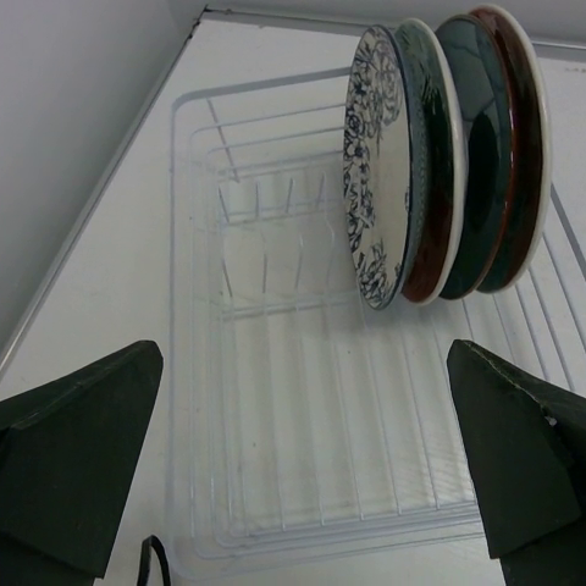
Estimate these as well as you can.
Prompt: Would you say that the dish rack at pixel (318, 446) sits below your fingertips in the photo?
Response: Yes.

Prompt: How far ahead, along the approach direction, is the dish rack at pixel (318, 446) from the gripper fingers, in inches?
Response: Around 3.1 in forward.

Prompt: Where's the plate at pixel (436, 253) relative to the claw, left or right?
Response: I'd say right.

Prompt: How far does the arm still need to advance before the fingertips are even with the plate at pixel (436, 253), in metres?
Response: 0.138 m or so.

